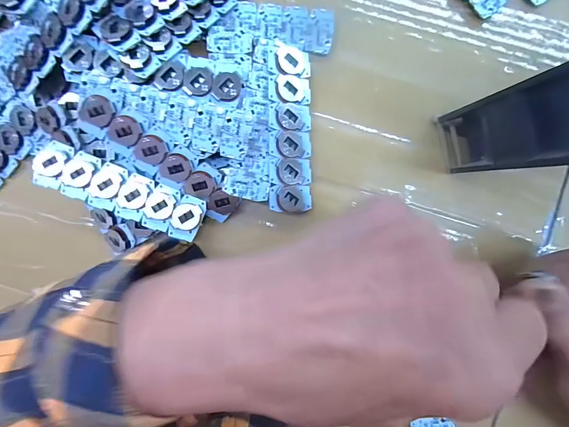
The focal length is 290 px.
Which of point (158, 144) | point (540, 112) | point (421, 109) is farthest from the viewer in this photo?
point (421, 109)

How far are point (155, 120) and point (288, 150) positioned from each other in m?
0.086

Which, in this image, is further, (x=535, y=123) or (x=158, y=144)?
(x=158, y=144)

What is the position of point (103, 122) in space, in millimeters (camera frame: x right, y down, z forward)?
(-110, -55, 179)

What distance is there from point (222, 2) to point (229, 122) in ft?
0.286

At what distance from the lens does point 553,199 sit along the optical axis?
0.670 ft

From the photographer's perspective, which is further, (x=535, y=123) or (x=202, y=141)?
(x=202, y=141)

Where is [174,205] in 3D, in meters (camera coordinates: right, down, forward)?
(-0.072, -0.005, 0.193)

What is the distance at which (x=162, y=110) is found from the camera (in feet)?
0.604

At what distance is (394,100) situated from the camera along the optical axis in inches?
8.19

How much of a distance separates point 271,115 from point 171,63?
0.071m

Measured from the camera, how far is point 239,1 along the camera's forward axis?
0.205 m

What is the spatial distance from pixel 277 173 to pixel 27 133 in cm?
17.9

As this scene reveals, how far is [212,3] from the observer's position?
19.6 centimetres

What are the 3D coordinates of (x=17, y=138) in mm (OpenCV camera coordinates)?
(-187, -53, 206)

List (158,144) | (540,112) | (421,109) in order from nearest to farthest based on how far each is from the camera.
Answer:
(540,112), (158,144), (421,109)

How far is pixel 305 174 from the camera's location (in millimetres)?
203

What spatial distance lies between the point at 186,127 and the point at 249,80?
0.174ft

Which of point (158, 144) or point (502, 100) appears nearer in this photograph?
point (502, 100)

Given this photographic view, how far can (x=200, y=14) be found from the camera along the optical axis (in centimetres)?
19.3

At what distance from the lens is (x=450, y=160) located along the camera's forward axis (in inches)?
8.01

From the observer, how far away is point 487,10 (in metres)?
0.198

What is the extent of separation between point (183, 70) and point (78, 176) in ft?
0.313
